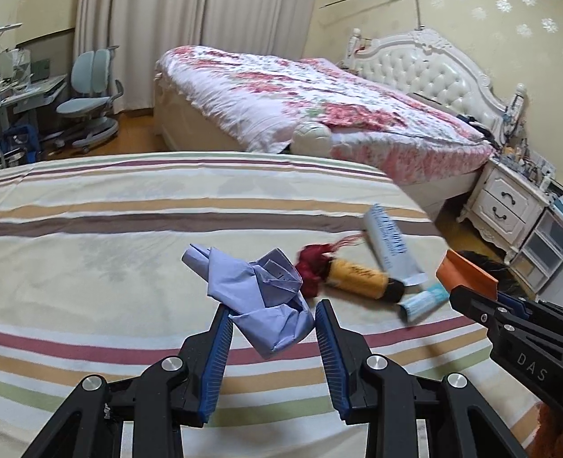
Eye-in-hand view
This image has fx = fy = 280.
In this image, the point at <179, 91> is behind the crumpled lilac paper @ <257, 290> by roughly 3.1 ft.
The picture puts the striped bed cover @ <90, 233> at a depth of 0.7 ft.
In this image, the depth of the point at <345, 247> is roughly 0.9 ft.
